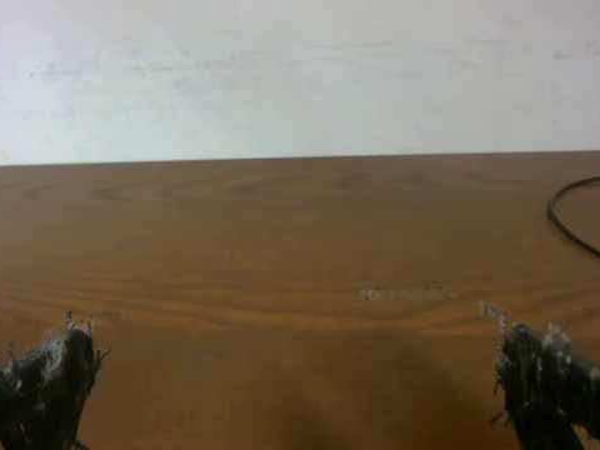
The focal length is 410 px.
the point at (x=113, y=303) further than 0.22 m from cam yes
